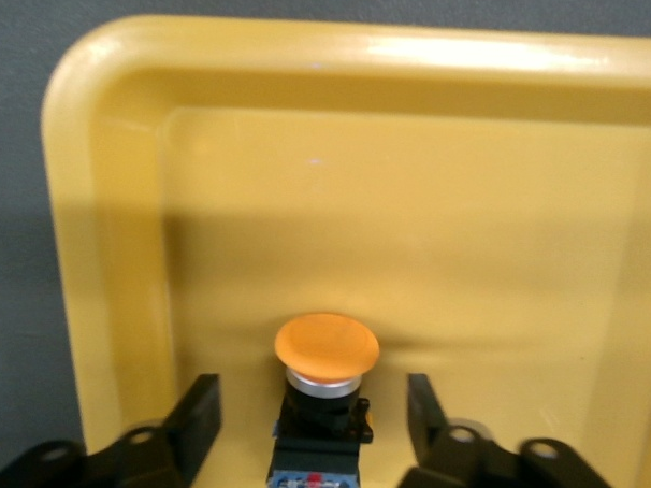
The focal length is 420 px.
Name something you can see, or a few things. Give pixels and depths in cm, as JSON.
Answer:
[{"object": "yellow tray", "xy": [113, 204], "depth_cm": 13.9}, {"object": "orange-yellow cap", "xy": [327, 344], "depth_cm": 15.2}]

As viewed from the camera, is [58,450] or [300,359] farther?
[300,359]

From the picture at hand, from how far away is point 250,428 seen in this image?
0.617ft

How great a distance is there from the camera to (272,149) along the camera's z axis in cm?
15.9

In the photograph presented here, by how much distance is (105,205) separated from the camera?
13.7 cm

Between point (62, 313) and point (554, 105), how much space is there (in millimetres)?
212

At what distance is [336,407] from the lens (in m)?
0.148

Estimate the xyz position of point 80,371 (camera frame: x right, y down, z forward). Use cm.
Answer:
(-8.7, 4.5, 14.6)

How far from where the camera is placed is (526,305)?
0.575ft

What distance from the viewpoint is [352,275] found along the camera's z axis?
17.1 centimetres

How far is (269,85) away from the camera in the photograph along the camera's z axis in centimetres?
14.0

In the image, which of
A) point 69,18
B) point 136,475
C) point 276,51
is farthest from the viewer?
point 69,18

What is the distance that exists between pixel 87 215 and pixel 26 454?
0.069 m

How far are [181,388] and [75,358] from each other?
1.96 inches

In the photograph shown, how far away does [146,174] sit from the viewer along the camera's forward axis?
15.2 cm

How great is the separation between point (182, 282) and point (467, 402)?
136mm

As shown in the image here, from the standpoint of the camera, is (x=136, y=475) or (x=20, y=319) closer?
(x=136, y=475)

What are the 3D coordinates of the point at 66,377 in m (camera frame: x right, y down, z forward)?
(-0.116, 0.060, 0.184)
